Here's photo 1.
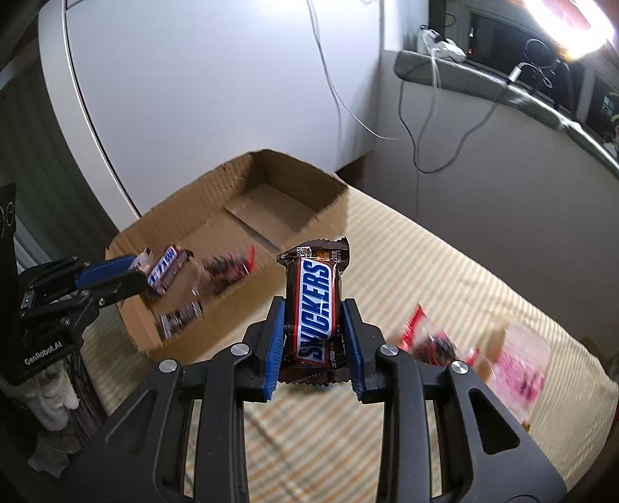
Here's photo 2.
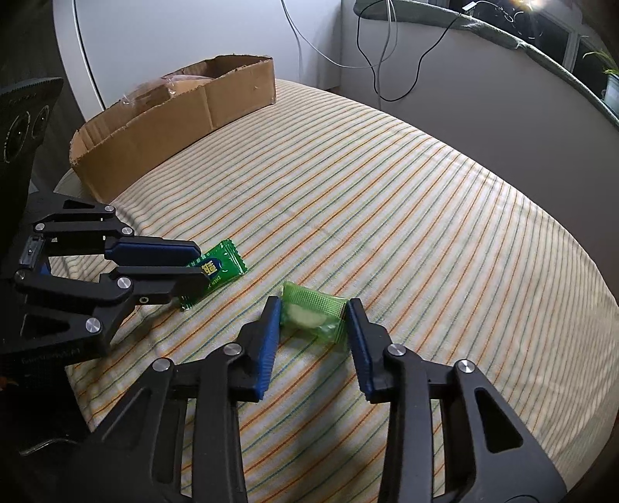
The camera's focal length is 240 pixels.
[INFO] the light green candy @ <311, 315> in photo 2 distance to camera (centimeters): 11.3
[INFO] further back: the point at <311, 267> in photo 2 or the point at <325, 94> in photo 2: point at <325, 94> in photo 2
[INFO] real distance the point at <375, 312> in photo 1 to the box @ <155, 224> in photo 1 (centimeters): 27.6
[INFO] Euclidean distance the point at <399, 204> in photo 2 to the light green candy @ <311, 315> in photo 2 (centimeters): 10.6
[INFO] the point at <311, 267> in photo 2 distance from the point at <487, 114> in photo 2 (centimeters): 54.7
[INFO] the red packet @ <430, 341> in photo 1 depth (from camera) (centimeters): 16.7
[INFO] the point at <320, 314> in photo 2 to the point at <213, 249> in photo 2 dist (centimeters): 7.4
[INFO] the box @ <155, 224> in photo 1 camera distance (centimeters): 25.4
